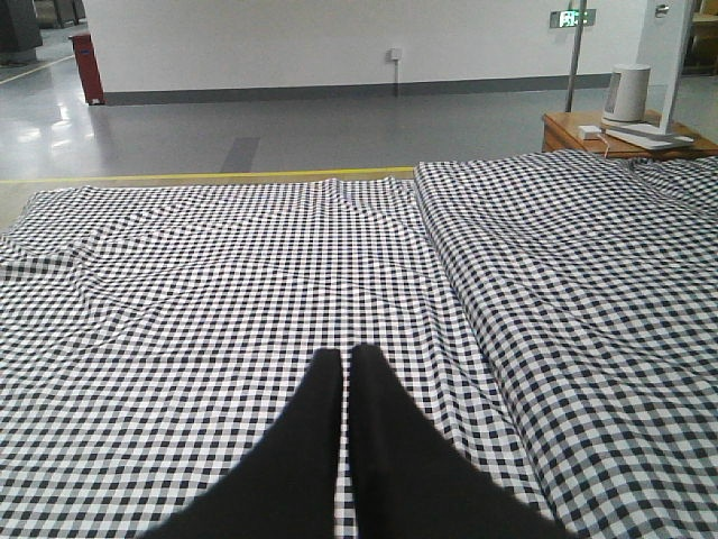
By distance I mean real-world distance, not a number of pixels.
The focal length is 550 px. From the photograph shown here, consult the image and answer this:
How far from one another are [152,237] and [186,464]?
0.688m

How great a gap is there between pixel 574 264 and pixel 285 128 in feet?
11.282

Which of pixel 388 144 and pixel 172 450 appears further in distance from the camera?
pixel 388 144

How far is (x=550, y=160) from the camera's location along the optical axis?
1371mm

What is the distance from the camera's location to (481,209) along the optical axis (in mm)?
1185

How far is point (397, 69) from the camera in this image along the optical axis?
502.1 centimetres

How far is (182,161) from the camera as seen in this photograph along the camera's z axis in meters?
3.488

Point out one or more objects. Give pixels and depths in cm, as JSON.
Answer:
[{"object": "bed", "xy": [226, 258], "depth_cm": 113.9}]

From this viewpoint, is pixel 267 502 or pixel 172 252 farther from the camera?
pixel 172 252

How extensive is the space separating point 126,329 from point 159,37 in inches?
175.65

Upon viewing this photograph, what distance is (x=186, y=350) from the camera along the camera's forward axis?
0.866 meters

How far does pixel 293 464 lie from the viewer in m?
0.075

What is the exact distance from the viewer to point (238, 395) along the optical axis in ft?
2.525

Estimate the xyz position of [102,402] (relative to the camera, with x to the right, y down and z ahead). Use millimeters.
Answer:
(-337, 213, 765)

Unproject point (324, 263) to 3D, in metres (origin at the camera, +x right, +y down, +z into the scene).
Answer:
(-0.049, 0.034, 1.110)

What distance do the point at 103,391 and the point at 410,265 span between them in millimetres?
579

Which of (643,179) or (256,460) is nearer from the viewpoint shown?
(256,460)

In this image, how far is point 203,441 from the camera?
2.279 feet
